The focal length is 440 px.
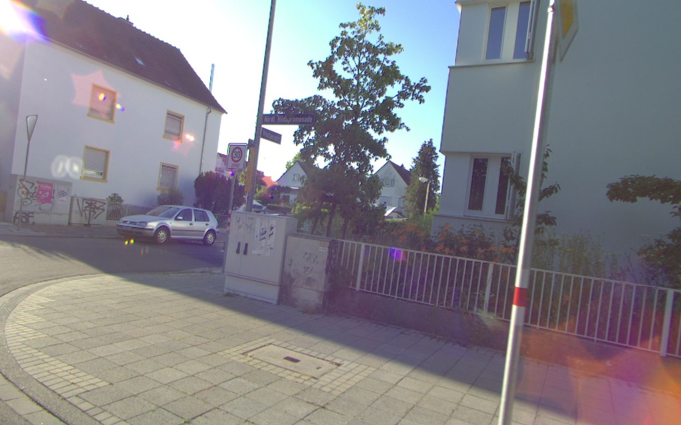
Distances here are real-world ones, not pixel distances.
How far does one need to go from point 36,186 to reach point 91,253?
6519 millimetres

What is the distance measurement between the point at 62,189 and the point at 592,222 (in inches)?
666

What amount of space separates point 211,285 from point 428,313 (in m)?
4.15

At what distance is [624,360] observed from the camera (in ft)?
17.2

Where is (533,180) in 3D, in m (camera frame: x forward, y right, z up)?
(8.37, 3.53, 0.56)

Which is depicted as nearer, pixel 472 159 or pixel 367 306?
pixel 367 306

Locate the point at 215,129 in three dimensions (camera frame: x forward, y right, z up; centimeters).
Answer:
(2798, -806, 513)

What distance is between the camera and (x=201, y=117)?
1059 inches

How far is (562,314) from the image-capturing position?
5923mm

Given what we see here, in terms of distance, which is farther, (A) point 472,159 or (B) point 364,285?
(A) point 472,159

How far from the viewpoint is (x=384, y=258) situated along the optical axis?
23.6ft

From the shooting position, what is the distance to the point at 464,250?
6.99 meters

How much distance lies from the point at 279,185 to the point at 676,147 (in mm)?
72306

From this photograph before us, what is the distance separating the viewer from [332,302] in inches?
273

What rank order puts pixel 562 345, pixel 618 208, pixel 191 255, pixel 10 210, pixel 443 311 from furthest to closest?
pixel 10 210, pixel 191 255, pixel 618 208, pixel 443 311, pixel 562 345

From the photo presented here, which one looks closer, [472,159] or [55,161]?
[472,159]

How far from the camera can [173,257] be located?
496 inches

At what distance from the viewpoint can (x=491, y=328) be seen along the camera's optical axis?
19.4 ft

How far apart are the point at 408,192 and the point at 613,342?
192ft

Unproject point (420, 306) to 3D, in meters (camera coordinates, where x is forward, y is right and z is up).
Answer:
(6.41, 1.15, -1.31)

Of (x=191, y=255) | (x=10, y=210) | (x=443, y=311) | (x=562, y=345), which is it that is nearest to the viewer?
(x=562, y=345)

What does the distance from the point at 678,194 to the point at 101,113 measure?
893 inches

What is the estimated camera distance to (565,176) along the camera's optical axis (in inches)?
317
